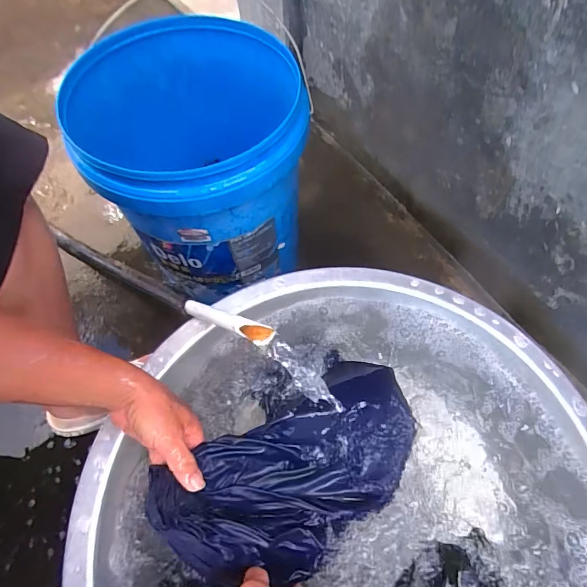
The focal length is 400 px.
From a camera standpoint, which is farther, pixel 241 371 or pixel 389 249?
pixel 389 249

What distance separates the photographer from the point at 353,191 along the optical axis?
94.7cm

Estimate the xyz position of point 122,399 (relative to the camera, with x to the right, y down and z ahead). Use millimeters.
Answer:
(-177, 111, 416)

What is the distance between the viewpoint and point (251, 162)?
0.471 metres

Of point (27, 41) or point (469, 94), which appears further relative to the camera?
point (27, 41)

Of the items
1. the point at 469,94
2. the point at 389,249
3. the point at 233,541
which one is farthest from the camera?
the point at 389,249

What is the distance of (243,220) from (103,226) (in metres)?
0.611

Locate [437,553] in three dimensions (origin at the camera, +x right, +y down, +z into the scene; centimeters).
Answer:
(17.2, 31.0, 45.0)

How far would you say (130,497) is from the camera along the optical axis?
49.3 centimetres

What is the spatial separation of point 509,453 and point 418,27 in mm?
634

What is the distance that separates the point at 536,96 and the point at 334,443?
0.516 metres

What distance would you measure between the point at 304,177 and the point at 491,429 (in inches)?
27.38

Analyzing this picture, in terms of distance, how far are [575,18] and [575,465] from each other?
522 mm

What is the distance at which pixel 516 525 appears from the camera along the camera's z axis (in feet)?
1.483

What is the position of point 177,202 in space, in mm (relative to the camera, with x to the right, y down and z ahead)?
(-133, -104, 473)

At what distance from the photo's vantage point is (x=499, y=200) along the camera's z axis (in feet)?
2.140

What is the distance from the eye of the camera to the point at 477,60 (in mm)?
563

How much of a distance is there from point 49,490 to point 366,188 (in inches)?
33.51

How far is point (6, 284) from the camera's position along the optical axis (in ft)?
1.354

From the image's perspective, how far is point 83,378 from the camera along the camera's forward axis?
0.398m

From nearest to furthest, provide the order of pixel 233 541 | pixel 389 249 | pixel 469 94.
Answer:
1. pixel 233 541
2. pixel 469 94
3. pixel 389 249

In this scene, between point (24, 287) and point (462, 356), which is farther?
point (462, 356)

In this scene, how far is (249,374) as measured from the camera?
57.1cm
